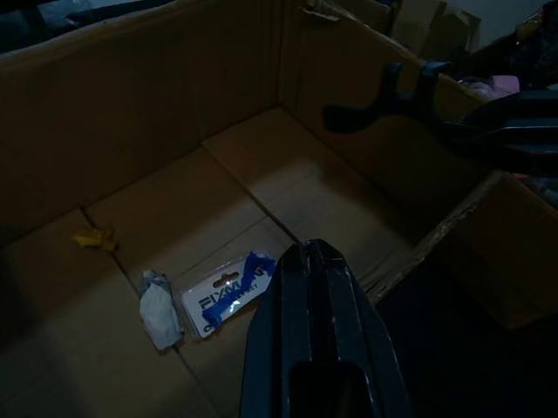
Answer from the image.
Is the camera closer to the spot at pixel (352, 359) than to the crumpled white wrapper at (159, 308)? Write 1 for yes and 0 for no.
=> 1
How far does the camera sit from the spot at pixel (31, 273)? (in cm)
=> Looks like 33.9 cm.
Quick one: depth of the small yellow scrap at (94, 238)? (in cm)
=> That's 35.1 cm.
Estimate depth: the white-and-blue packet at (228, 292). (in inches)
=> The depth is 13.7 in.
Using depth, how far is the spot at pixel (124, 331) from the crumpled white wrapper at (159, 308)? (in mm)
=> About 36 mm.
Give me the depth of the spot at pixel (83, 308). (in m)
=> 0.327 m, roughly.
